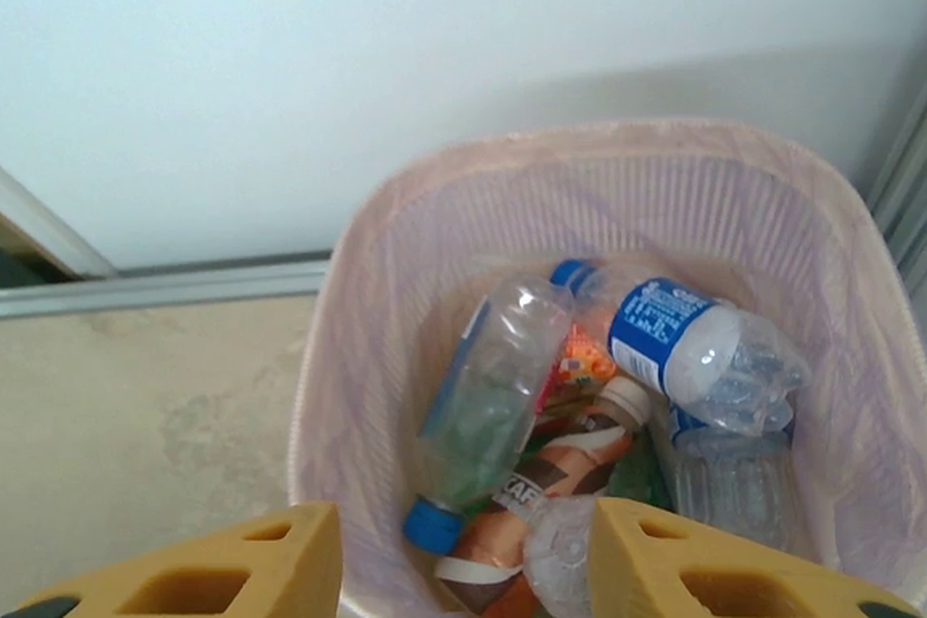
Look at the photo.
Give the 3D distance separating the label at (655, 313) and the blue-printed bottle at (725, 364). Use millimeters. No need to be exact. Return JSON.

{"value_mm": 43}

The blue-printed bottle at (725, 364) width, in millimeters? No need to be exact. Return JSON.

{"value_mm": 54}

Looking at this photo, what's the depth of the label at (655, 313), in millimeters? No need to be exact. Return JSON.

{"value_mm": 327}

